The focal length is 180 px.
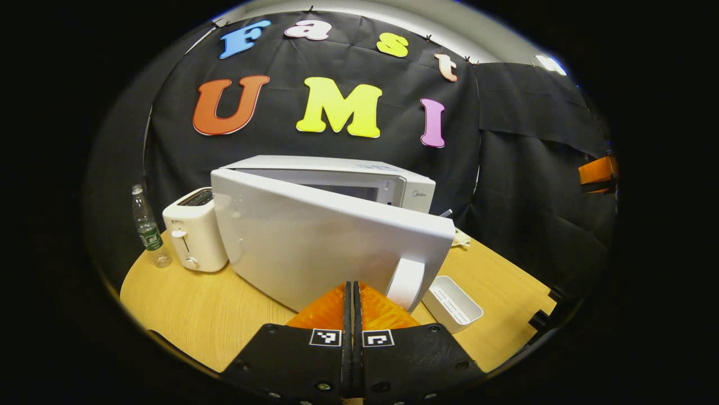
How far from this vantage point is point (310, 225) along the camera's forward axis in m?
0.161

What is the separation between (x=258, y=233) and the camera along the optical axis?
19.5cm

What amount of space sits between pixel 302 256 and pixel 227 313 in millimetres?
237

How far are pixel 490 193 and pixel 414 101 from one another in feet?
2.474

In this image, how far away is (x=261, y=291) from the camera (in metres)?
0.286

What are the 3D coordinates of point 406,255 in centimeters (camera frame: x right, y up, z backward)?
(3.9, -4.7, -14.0)

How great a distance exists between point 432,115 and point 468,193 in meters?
0.600

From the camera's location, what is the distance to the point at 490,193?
89.2 centimetres

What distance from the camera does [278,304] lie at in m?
0.264

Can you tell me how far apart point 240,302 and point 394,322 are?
320 mm

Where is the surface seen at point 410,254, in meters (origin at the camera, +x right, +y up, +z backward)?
(0.042, -0.046, -0.139)

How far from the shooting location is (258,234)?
0.196 meters

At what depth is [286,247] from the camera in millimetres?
184

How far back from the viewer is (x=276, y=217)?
0.571ft

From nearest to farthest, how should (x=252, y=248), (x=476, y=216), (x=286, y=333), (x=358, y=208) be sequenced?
(x=286, y=333), (x=358, y=208), (x=252, y=248), (x=476, y=216)

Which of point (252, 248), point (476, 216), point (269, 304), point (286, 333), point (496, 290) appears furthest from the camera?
point (476, 216)

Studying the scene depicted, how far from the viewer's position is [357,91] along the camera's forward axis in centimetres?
65.8

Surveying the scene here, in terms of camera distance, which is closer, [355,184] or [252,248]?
[252,248]

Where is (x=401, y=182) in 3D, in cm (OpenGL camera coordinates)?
(8.1, 5.0, -33.4)

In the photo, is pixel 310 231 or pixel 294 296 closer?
pixel 310 231

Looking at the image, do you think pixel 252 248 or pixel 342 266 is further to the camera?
pixel 252 248

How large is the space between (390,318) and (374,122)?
81.4 cm

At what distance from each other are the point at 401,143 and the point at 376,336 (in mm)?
834
